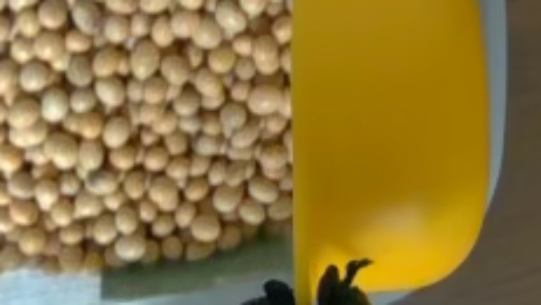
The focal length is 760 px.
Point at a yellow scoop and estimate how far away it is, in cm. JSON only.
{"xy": [389, 36], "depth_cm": 10.8}
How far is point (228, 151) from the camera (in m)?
0.188
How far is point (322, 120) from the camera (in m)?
0.105
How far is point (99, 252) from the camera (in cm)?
18.7
